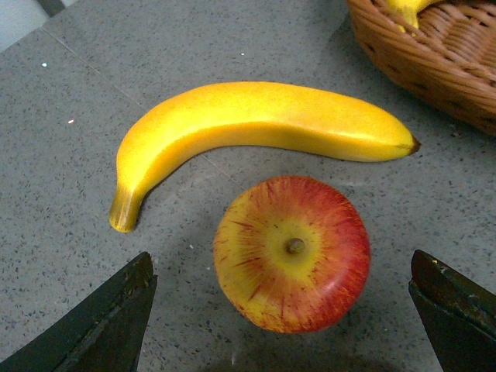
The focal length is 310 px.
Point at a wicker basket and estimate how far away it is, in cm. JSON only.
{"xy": [443, 61], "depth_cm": 15.9}
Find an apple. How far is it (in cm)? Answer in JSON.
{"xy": [291, 247], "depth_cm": 12.1}
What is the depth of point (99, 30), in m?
0.286
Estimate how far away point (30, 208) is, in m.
0.215
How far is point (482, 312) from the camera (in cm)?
7.1
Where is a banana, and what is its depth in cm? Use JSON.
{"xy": [288, 116], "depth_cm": 18.2}
